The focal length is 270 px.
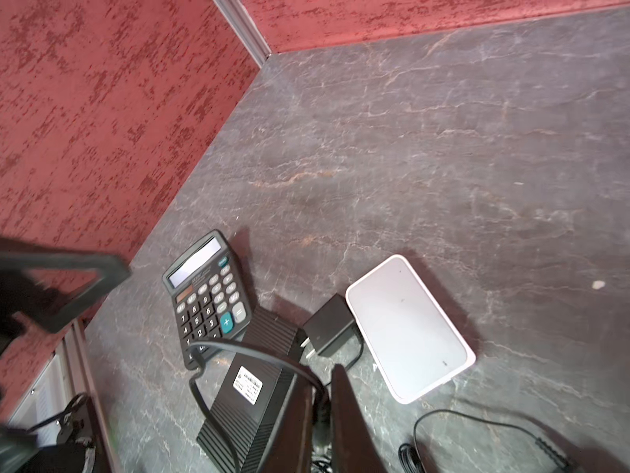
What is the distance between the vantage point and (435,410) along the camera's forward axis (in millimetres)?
215

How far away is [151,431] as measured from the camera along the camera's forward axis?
35.6cm

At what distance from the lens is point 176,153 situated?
626 millimetres

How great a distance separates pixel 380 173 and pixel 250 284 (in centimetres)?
22.4

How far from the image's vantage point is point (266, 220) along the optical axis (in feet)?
1.339

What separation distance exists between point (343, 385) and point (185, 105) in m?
0.690

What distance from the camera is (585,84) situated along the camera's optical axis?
253 millimetres

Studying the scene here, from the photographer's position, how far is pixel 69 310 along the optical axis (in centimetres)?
16.7

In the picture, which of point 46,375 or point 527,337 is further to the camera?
point 46,375

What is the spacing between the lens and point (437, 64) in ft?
1.180

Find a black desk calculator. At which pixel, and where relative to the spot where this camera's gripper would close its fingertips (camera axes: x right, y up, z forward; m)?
(207,295), offset (-0.149, -0.027, 0.276)

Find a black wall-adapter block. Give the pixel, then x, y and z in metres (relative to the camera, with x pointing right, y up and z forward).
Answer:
[329,325], at (0.014, -0.081, 0.261)

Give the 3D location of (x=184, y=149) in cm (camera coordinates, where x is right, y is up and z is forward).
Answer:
(-31.2, 19.6, 63.5)

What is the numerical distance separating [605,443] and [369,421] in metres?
0.154

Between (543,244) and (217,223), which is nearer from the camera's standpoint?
(543,244)

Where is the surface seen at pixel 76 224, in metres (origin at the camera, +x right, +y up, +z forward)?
(-0.477, 0.022, 0.536)

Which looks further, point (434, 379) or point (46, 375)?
point (46, 375)

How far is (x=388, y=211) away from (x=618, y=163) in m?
0.193

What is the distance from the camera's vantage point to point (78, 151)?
1.659 feet
